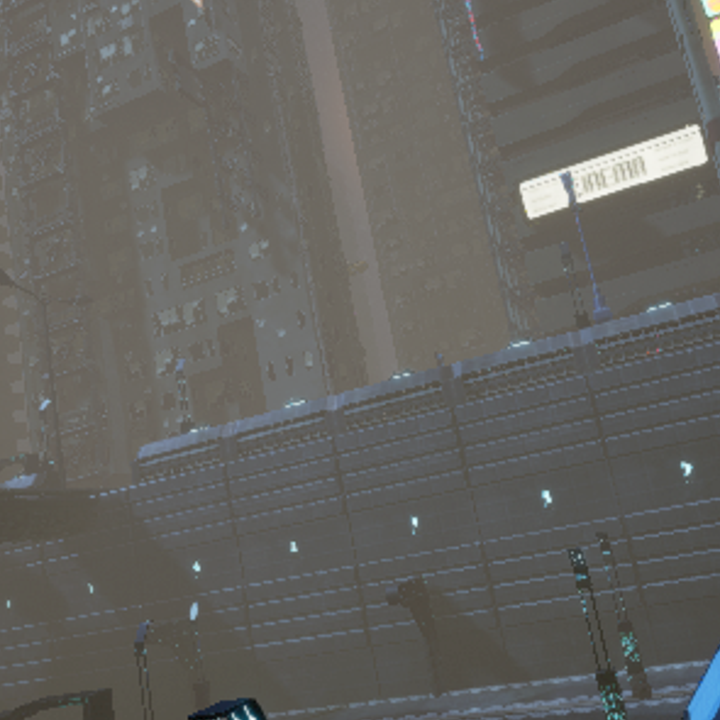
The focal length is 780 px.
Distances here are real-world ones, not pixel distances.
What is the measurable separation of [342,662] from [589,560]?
12.1m

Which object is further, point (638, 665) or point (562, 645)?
point (562, 645)

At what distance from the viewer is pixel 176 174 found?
199 ft

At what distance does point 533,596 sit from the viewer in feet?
106

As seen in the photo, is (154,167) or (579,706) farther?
(154,167)

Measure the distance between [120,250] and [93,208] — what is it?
4.26m

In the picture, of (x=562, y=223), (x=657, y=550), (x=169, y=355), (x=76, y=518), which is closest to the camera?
(x=657, y=550)

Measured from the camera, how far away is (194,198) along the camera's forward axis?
202ft

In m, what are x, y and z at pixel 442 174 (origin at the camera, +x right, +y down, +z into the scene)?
(8.43, -18.62, 79.38)

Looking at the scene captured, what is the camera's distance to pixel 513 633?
32658mm

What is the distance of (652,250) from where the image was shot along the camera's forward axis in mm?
45087

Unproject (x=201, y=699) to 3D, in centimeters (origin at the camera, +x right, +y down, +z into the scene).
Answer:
(-657, 1413, 3216)

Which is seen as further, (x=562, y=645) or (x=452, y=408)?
(x=452, y=408)

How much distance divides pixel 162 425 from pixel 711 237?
38.9 meters

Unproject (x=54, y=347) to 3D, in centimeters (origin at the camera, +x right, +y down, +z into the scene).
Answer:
(-2358, -83, 6083)

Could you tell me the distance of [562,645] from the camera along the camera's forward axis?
104 feet

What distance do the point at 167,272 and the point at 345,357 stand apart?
1497cm

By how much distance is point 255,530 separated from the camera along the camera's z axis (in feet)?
124

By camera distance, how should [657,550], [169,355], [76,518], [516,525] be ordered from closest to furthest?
[657,550] < [516,525] < [76,518] < [169,355]

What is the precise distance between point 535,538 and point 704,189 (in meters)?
24.3

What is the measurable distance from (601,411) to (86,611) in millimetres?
28174

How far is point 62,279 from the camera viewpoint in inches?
2420

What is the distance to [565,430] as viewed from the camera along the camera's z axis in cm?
3290
